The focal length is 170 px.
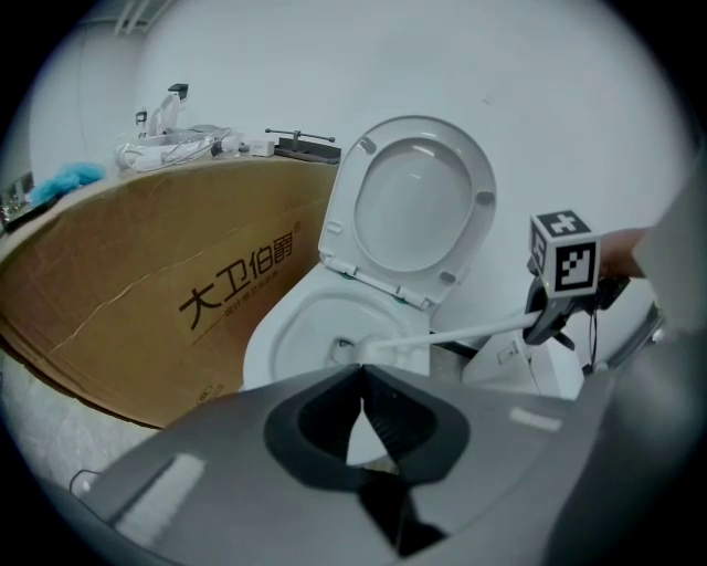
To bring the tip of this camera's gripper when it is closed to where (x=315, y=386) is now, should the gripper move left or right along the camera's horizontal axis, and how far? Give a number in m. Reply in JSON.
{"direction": "left", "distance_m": 0.028}

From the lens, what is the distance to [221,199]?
204 millimetres

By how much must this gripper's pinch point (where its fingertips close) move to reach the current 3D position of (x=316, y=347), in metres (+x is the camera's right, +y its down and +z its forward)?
(-0.121, 0.128, 0.328)

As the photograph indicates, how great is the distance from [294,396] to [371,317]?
432 mm

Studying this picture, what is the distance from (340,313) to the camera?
48.7cm

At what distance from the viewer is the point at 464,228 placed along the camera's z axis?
31.5 centimetres

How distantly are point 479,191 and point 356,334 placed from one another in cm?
49.7

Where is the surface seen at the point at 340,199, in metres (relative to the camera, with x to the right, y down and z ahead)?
(-0.038, -0.190, 0.359)

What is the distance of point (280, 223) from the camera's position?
0.384 meters

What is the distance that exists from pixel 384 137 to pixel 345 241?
0.252m

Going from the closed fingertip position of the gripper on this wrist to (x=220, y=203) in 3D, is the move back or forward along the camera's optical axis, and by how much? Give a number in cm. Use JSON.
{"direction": "forward", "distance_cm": 9.6}

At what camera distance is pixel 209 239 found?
0.707ft

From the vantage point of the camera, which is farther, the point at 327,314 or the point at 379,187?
the point at 327,314

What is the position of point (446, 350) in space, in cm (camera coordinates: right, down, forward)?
(51.5, 39.6, 85.6)

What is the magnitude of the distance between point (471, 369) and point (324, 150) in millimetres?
1185

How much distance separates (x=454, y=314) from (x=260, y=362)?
79.6 cm

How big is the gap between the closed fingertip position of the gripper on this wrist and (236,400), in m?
0.082

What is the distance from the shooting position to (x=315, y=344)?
1.438ft

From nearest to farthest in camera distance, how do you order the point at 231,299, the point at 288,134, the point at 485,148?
the point at 231,299, the point at 485,148, the point at 288,134

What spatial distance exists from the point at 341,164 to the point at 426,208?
8.31 inches

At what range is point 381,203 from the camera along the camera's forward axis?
0.357m

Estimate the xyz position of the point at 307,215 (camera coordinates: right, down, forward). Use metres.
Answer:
(-0.154, -0.209, 0.487)

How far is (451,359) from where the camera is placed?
82.0cm

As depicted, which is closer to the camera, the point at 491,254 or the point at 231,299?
the point at 231,299

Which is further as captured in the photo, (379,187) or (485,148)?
(485,148)

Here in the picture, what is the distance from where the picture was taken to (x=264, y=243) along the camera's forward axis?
362mm

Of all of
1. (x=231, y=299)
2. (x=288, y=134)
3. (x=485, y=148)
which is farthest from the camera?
(x=288, y=134)
